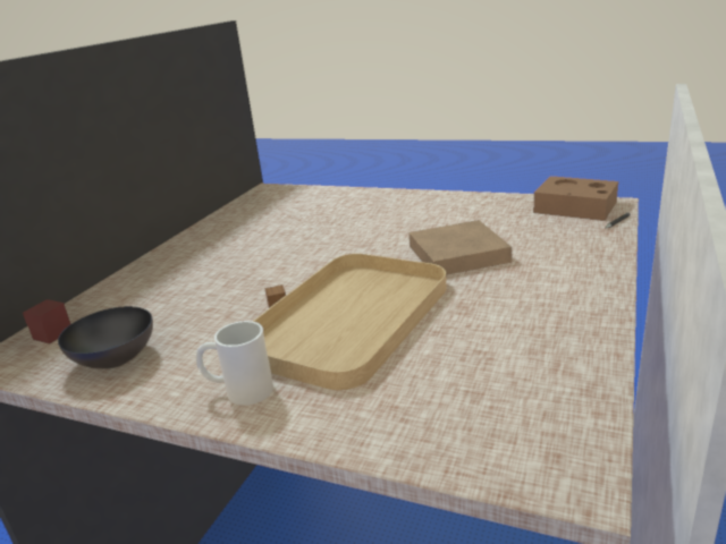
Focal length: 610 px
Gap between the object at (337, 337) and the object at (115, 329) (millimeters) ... 140
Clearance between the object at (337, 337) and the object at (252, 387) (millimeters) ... 14
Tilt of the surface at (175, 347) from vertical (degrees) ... 90
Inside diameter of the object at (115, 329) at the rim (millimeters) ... 144
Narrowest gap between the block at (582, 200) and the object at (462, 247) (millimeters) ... 175
